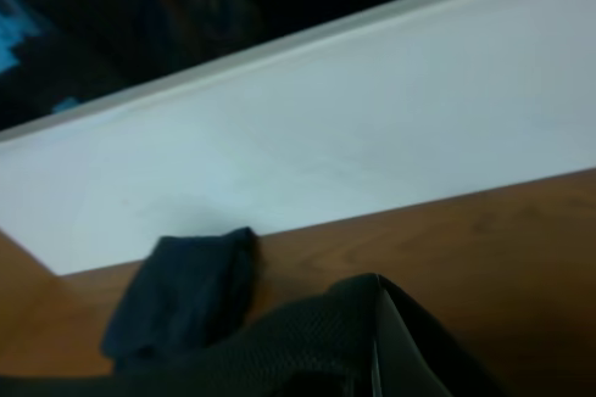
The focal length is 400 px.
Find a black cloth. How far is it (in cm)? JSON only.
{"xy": [182, 309], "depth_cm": 67.4}
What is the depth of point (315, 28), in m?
0.629
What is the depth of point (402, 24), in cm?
57.7
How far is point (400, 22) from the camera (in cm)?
57.6
